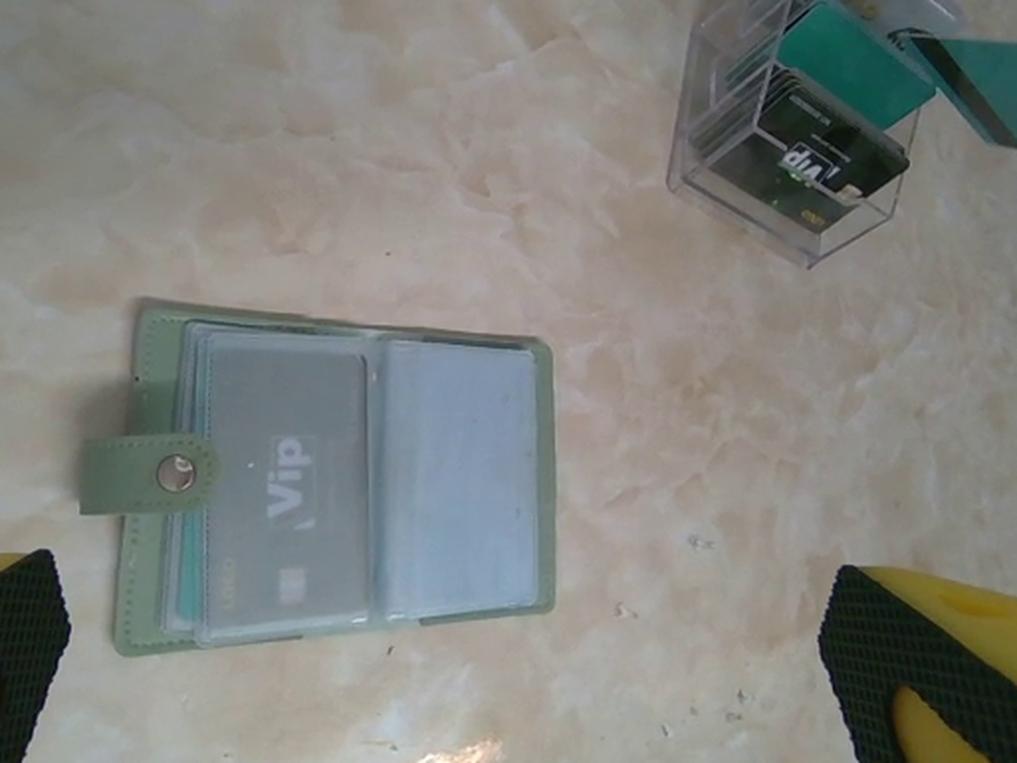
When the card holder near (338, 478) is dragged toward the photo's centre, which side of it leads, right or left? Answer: Right.
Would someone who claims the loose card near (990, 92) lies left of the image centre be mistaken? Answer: Yes.
